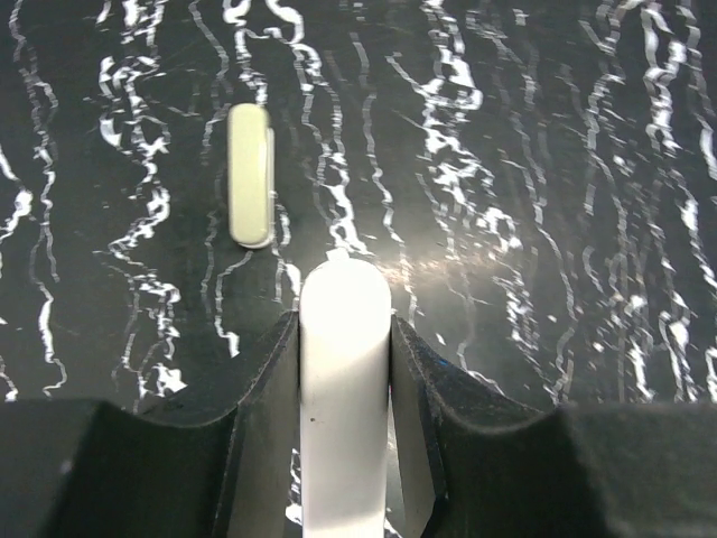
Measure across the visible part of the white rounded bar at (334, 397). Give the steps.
Actual span ~ 2.6 cm
Edge pixels: (300, 397), (387, 397)
Apparent span = 387 - 300 = 87 px
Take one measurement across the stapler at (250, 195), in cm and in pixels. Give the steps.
Actual span ~ 10.7 cm
Edge pixels: (250, 103), (250, 248)
Apparent span = 248 - 103 = 145 px
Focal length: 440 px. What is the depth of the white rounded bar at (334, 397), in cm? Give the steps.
Depth = focal length * actual span / apparent span = 440 * 2.6 / 87 = 13.1 cm
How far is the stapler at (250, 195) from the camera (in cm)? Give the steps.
Depth = focal length * actual span / apparent span = 440 * 10.7 / 145 = 32.5 cm
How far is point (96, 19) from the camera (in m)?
0.37
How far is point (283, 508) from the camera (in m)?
0.12
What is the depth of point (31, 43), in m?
0.36
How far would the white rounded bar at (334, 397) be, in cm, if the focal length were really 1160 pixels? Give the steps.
Depth = focal length * actual span / apparent span = 1160 * 2.6 / 87 = 34.7 cm
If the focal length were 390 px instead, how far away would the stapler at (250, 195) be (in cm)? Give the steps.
Depth = focal length * actual span / apparent span = 390 * 10.7 / 145 = 28.8 cm
